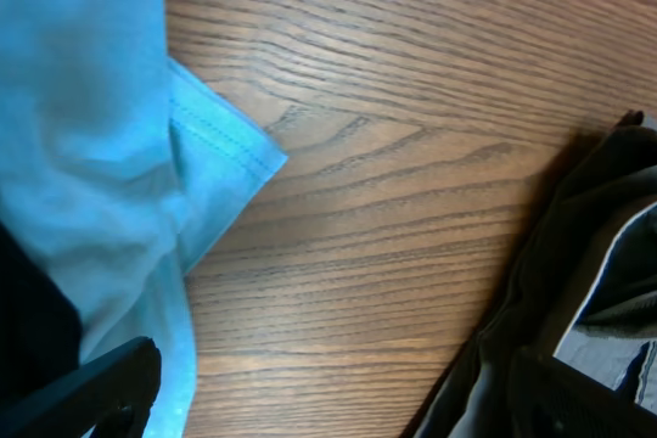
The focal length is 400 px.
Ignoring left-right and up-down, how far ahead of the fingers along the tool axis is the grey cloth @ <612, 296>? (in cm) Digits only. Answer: 12.1
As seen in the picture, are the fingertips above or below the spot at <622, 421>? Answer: above
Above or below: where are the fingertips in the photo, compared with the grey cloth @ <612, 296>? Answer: below
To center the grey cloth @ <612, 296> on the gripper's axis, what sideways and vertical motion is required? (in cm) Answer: right by 16.6, down by 7.3
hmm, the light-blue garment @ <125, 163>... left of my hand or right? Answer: left
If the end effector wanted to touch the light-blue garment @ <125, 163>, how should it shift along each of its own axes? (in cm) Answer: left by 7.4, up by 2.9, forward by 6.2
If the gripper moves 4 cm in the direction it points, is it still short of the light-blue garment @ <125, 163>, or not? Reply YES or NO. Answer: YES
